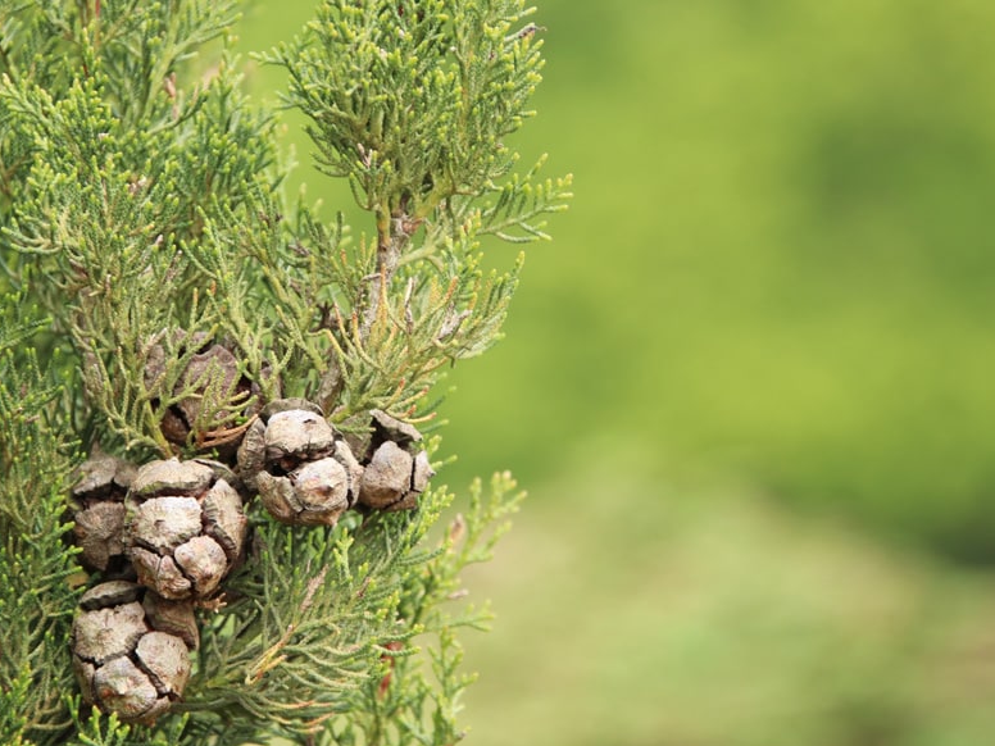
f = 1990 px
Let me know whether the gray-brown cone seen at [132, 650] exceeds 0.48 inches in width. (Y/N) Y
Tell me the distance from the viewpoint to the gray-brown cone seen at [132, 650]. The gray-brown cone seen at [132, 650] sits about 419 millimetres away.
